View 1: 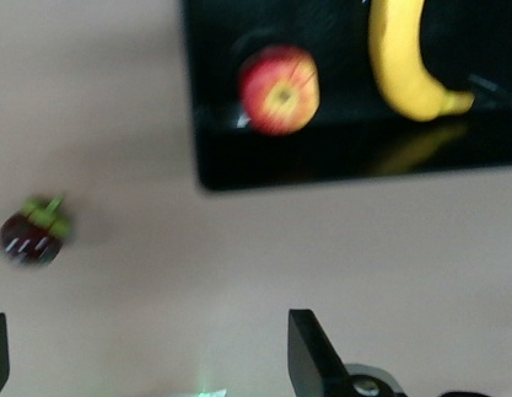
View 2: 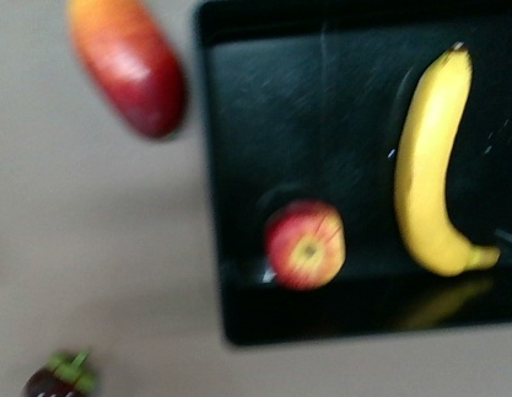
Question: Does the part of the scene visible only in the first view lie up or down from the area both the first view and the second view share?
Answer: Down

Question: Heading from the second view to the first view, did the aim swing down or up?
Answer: Down

